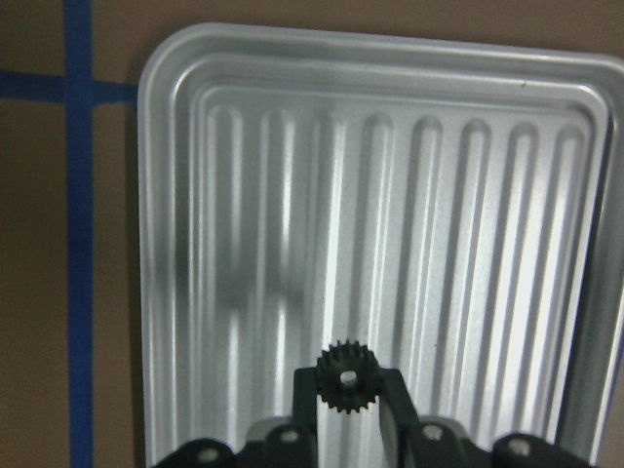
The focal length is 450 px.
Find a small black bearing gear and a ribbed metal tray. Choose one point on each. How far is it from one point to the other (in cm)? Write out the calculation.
Small black bearing gear: pixel (347, 370), depth: about 14.6 cm
Ribbed metal tray: pixel (408, 197), depth: about 18.9 cm
Offset in the image plane: about 6.6 cm
Depth offset = 18.9 - 14.6 = 4.3 cm
Total distance = sqrt(offset in the image plane^2 + depth offset^2) = sqrt(6.6^2 + 4.3^2) = 7.9 cm
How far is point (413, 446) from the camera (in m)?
0.108
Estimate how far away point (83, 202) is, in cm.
18.0
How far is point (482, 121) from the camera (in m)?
0.185
